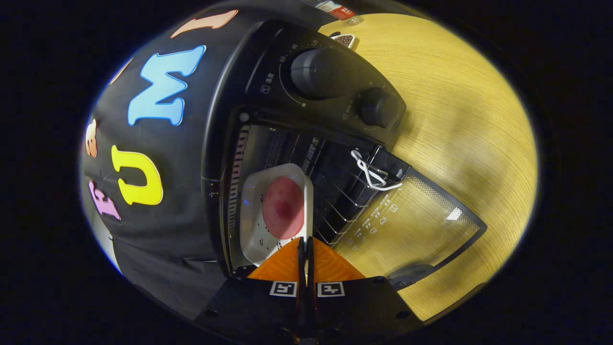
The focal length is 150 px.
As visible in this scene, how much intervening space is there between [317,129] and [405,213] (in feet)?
0.502

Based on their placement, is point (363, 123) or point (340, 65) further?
point (363, 123)

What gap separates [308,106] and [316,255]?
12.4cm

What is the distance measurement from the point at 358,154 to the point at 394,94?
0.089 metres

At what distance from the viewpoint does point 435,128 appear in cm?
12.9

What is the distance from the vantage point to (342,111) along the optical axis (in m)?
0.105

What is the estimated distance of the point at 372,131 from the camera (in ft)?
0.442

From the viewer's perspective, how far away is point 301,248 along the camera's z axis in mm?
115

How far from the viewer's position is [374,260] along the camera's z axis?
17.6 cm

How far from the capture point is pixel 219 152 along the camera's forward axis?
7.8 centimetres

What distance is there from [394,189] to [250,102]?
18.3cm

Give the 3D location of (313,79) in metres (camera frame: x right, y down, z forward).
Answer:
(0.002, -0.061, 0.070)

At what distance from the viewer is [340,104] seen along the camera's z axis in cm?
10.0

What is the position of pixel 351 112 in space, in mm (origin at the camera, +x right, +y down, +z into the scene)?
(32, -57, 110)

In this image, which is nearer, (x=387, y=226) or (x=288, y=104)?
(x=288, y=104)

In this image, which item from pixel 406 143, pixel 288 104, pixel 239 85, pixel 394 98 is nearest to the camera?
pixel 239 85

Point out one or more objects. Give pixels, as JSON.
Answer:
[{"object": "pale wooden table", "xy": [459, 120]}, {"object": "black toaster oven", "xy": [258, 62]}, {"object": "white square tray", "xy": [252, 215]}, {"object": "wire rack", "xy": [337, 191]}]

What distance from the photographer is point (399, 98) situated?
131 millimetres
